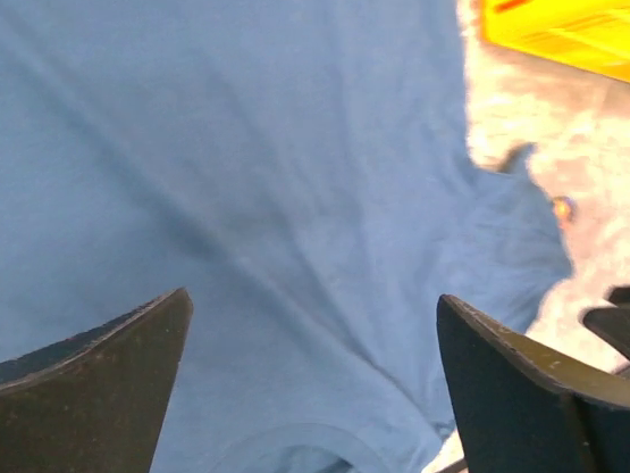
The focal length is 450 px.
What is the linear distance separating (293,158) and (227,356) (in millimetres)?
144

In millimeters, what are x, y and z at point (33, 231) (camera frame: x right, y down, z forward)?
(-151, -3, 241)

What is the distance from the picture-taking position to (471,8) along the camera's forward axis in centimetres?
41.0

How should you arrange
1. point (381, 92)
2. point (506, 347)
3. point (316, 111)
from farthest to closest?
point (381, 92) → point (316, 111) → point (506, 347)

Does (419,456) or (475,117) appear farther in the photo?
(475,117)

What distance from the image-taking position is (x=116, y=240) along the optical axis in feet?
0.854

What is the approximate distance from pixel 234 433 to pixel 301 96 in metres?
0.242

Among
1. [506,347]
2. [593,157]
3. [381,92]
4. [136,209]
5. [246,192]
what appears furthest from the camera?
[593,157]

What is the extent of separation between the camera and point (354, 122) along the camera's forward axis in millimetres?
345

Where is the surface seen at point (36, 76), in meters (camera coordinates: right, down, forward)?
(-0.144, -0.083, 0.235)

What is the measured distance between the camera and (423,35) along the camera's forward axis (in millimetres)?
380

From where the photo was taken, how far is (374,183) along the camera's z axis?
0.357 m

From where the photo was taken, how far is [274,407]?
31.7 cm

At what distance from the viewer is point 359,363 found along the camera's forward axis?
0.348 metres

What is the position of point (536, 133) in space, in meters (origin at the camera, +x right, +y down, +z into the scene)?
(0.237, -0.110, 0.469)

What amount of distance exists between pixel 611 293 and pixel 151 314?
15.81 inches

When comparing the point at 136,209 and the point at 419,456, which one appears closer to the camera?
the point at 136,209

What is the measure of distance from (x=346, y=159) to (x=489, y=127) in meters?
0.177

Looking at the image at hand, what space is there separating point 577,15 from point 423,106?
0.429 ft

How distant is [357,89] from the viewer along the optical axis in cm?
34.5

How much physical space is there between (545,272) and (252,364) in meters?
0.347

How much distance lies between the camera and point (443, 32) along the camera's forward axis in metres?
0.392

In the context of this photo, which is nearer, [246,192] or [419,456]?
[246,192]
